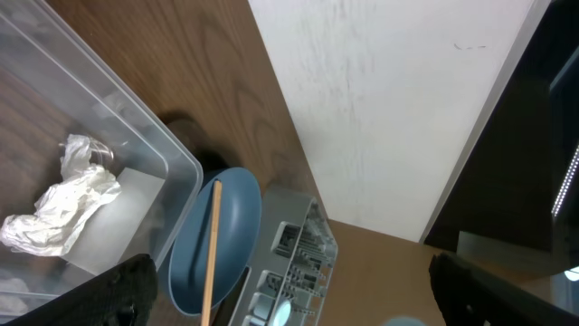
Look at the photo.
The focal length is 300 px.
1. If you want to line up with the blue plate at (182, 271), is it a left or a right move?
Left
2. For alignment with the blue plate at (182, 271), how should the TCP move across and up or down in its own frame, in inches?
6 inches to the left, 10 inches down
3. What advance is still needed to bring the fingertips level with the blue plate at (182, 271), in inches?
Around 9 inches
